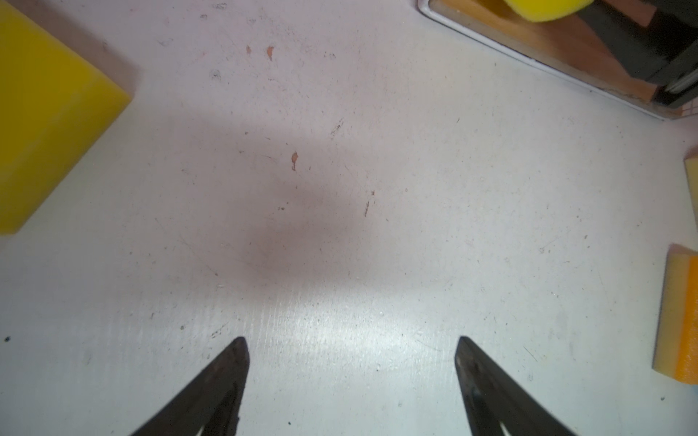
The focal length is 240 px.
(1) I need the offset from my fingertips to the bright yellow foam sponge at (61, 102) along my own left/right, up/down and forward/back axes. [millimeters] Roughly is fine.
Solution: left 123 mm, up 81 mm, forward 54 mm
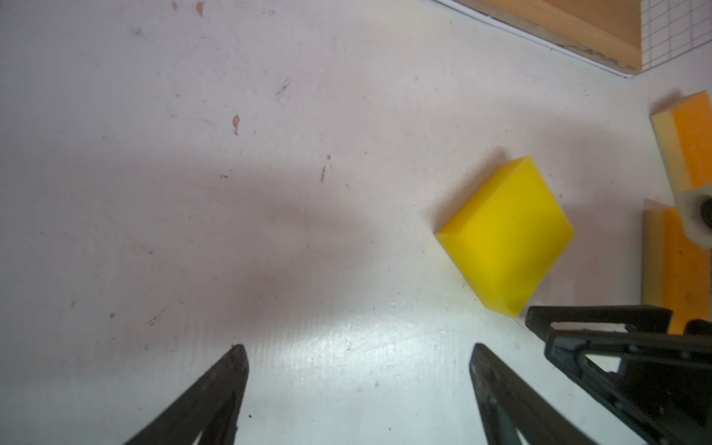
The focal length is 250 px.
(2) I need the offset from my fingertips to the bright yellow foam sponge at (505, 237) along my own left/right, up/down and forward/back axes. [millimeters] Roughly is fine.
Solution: right 102 mm, up 1 mm, forward 83 mm
